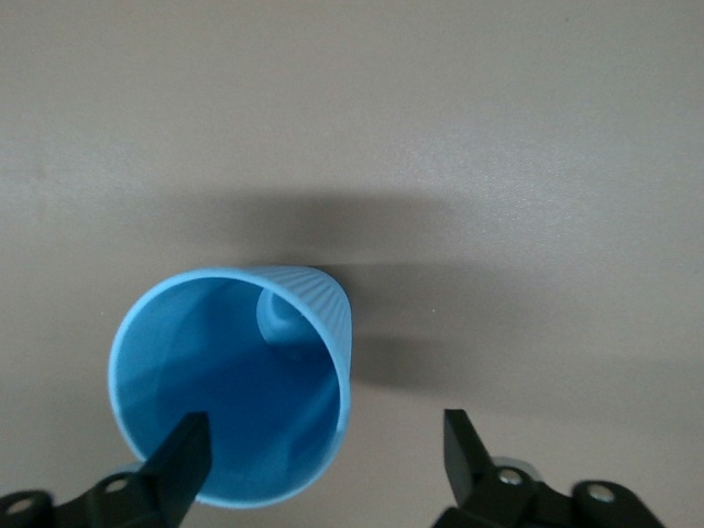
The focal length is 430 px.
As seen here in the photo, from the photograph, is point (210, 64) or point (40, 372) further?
point (40, 372)

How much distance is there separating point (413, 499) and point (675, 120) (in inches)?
9.84

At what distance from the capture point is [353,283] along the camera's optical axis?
24.0cm

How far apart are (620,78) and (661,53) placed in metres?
0.021

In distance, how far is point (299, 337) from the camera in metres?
0.247

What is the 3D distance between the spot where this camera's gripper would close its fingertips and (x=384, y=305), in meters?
0.089

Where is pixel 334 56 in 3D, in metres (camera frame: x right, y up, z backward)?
(-0.011, 0.111, -0.225)

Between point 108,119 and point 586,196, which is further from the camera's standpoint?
point 108,119

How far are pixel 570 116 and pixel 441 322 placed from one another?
0.126 m

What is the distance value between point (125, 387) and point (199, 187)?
0.417 feet

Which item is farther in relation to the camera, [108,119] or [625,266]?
[108,119]

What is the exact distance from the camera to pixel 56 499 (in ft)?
0.931

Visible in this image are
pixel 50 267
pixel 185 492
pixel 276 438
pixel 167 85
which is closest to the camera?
pixel 185 492

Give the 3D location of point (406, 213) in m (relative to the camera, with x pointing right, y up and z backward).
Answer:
(0.028, 0.028, -0.232)

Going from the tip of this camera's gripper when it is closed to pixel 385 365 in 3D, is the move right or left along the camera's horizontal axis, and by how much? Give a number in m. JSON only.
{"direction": "right", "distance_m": 0.028}

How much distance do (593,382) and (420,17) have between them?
21.5 centimetres

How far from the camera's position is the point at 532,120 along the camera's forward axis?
0.218 meters

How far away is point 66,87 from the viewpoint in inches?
9.66

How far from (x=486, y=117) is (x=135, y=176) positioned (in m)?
0.200

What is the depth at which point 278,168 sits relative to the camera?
23.7cm

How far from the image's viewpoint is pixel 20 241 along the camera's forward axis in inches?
10.31

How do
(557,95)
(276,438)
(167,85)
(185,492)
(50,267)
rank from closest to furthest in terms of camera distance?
(185,492) → (276,438) → (557,95) → (167,85) → (50,267)

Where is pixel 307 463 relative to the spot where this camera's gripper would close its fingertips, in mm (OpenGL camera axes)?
(-6, -12, 11)

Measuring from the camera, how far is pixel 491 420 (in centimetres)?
24.1

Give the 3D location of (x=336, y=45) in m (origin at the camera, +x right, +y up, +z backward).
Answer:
(-0.010, 0.117, -0.225)

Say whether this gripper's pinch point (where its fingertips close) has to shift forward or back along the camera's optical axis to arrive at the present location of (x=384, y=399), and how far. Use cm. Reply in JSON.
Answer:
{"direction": "forward", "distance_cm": 8.3}

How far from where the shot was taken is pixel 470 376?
0.784 ft
